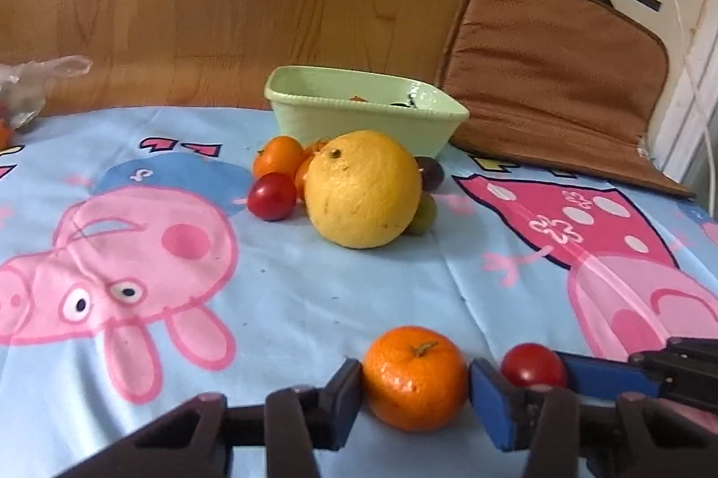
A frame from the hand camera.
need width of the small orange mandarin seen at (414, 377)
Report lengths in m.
0.036 m

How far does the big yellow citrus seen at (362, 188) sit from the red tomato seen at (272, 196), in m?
0.061 m

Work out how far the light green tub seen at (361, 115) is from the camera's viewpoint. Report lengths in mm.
298 mm

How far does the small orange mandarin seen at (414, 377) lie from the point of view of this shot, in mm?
139 mm

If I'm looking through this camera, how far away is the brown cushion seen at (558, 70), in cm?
50.0 cm

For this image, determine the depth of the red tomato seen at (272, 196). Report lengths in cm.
22.7 cm

